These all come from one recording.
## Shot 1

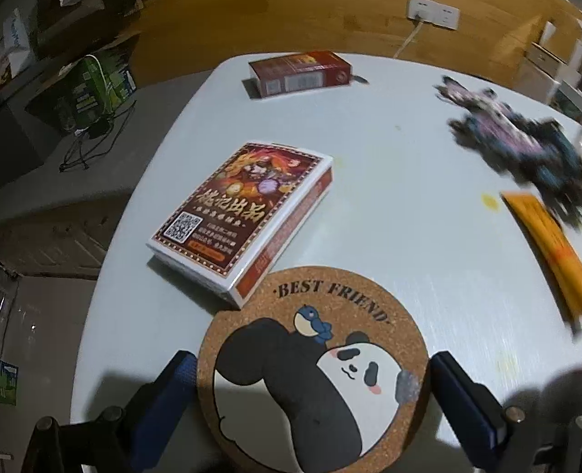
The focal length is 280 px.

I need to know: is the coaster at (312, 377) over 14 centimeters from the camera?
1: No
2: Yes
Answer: 1: No
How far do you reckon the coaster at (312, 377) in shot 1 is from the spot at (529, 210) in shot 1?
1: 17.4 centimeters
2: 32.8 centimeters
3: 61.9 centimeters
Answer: 1: 17.4 centimeters
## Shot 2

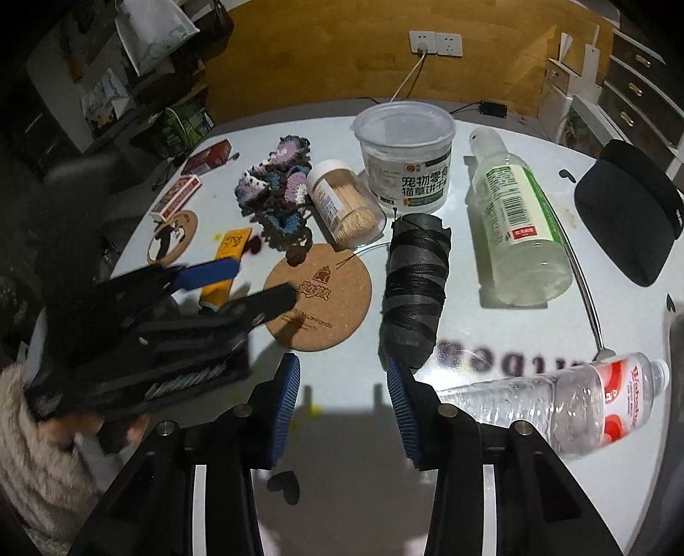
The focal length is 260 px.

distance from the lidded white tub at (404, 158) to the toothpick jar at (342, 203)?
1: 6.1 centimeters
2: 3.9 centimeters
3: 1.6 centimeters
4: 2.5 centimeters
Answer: 1: 6.1 centimeters
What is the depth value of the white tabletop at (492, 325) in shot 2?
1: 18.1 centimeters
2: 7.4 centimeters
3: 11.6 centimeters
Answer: 1: 18.1 centimeters
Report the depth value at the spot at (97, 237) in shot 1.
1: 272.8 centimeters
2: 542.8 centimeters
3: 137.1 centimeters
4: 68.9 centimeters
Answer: 4: 68.9 centimeters
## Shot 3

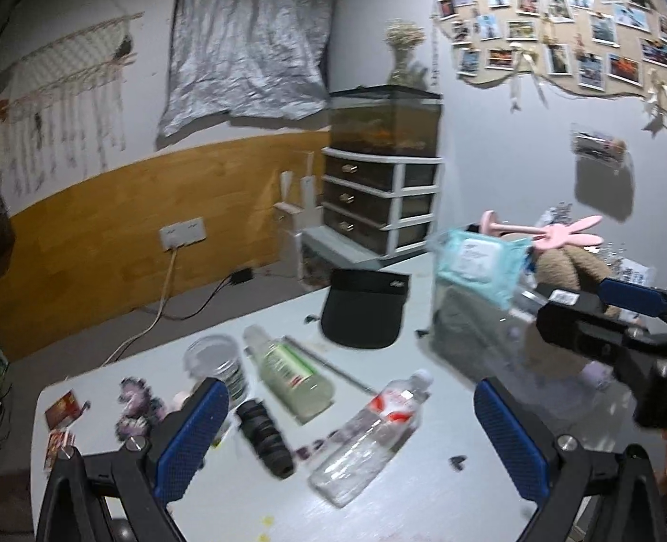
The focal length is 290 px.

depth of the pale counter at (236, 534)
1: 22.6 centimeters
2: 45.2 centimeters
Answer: 1: 22.6 centimeters
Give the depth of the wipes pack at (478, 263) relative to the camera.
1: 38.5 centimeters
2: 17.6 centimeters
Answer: 1: 38.5 centimeters
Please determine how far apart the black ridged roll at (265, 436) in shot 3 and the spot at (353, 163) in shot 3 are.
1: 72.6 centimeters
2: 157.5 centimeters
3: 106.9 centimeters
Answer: 1: 72.6 centimeters
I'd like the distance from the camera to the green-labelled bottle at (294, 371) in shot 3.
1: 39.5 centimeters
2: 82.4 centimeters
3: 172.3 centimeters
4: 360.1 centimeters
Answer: 1: 39.5 centimeters
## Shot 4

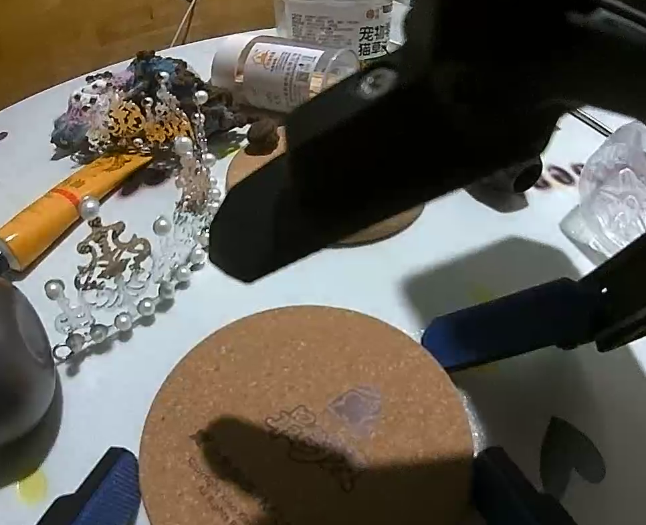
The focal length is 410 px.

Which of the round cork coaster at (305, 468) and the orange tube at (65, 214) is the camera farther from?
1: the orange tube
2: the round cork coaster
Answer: 1: the orange tube
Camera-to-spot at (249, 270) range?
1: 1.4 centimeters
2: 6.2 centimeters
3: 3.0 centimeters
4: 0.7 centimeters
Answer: 2: 6.2 centimeters
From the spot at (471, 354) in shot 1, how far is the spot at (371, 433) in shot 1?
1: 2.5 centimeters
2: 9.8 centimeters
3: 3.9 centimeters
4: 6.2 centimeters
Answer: 4: 6.2 centimeters
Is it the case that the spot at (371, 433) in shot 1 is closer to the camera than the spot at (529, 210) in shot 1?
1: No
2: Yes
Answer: 2: Yes
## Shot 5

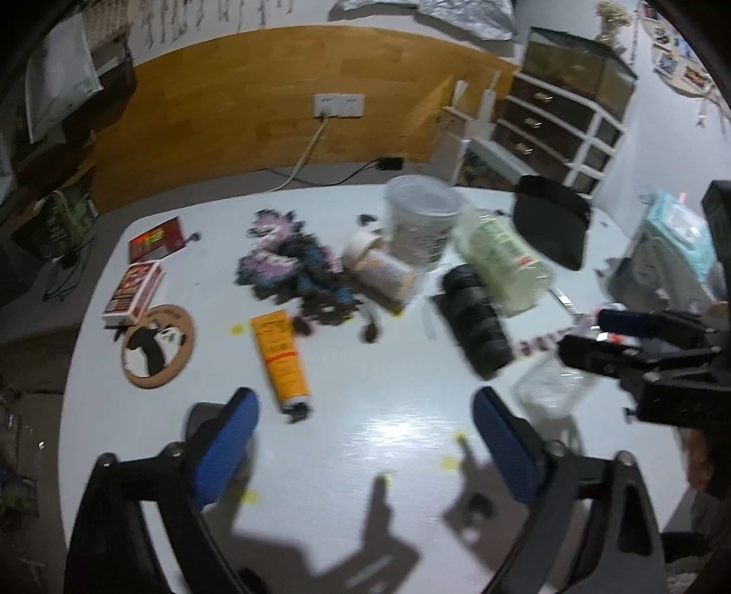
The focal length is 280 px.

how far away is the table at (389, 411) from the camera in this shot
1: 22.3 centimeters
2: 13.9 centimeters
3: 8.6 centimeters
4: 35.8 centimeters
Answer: 1: 22.3 centimeters
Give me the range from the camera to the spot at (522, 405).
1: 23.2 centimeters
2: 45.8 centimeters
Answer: 1: 23.2 centimeters
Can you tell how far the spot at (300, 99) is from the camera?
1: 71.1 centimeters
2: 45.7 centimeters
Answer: 1: 71.1 centimeters
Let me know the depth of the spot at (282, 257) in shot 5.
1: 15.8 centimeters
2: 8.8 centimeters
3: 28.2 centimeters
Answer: 3: 28.2 centimeters
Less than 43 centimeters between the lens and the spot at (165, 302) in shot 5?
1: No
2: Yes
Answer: 2: Yes
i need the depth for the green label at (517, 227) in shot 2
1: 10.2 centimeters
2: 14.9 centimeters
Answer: 2: 14.9 centimeters
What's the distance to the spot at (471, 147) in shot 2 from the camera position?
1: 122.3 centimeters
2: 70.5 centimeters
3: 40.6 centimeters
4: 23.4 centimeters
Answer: 4: 23.4 centimeters
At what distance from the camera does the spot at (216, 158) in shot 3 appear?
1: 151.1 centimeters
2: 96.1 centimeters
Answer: 2: 96.1 centimeters
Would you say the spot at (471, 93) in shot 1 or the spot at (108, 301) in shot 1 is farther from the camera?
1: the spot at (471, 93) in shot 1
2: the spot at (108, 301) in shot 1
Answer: 1: the spot at (471, 93) in shot 1
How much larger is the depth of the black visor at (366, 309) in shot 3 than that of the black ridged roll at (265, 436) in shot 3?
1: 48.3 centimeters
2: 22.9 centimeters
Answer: 2: 22.9 centimeters
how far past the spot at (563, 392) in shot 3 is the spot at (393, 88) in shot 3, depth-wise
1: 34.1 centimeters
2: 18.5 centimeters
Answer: 1: 34.1 centimeters
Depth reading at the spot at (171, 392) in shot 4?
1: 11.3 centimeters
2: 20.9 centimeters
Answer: 1: 11.3 centimeters
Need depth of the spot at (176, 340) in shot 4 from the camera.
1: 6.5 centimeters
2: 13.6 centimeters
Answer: 2: 13.6 centimeters
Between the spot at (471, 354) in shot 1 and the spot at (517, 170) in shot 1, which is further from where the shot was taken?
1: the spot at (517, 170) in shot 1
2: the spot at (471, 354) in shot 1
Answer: 1: the spot at (517, 170) in shot 1
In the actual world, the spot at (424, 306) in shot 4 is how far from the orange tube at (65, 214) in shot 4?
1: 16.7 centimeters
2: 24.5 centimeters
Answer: 1: 16.7 centimeters
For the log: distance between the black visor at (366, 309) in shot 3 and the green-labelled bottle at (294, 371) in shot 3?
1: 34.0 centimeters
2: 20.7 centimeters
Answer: 2: 20.7 centimeters
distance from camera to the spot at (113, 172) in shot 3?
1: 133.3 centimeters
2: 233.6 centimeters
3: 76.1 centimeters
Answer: 3: 76.1 centimeters
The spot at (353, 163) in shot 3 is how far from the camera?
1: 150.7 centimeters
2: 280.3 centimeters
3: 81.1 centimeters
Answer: 3: 81.1 centimeters
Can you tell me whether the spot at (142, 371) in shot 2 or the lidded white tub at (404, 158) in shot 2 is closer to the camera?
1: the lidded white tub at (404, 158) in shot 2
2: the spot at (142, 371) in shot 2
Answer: 2: the spot at (142, 371) in shot 2
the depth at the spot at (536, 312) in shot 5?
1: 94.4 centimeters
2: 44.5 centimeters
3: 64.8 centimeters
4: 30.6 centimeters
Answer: 4: 30.6 centimeters
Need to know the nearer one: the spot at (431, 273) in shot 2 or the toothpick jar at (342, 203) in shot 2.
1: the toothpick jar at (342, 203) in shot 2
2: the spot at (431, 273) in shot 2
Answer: 2: the spot at (431, 273) in shot 2
